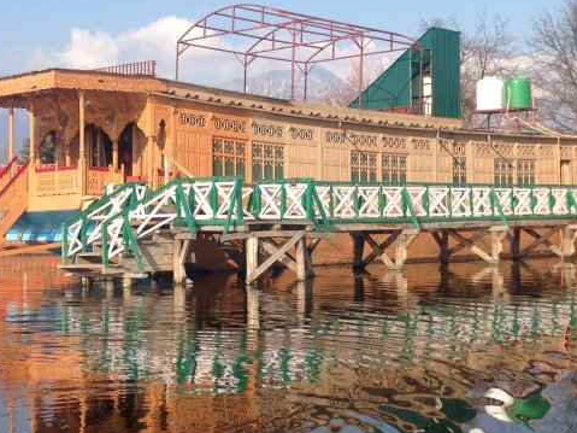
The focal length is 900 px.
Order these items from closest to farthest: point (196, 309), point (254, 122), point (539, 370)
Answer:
point (539, 370) < point (196, 309) < point (254, 122)

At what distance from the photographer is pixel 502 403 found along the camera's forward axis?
9.78 metres

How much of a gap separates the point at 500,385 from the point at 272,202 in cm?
1242

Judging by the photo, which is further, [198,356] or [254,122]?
[254,122]

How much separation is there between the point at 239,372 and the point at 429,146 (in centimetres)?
2155

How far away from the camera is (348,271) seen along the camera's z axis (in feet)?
88.1

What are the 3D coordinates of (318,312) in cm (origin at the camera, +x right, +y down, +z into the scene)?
(60, 185, 1747)

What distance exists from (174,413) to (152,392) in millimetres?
1099

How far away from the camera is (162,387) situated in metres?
11.0

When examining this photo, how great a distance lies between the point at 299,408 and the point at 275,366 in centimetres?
236

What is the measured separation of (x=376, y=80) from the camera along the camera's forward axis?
4008cm

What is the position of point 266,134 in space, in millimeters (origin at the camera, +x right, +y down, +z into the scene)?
(-624, -2449, 26958)

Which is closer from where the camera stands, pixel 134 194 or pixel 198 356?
pixel 198 356

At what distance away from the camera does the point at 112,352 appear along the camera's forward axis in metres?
13.5

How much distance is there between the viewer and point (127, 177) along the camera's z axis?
24.9 meters

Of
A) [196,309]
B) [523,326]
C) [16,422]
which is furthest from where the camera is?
[196,309]

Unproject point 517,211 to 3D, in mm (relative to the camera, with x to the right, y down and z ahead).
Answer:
(7233, -136, 27825)

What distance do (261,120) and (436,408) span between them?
1803 cm

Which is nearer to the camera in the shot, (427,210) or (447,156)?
(427,210)

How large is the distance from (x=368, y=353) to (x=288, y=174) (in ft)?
49.3

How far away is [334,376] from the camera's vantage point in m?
11.3

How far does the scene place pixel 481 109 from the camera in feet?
119

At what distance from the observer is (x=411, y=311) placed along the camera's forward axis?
17.4 m
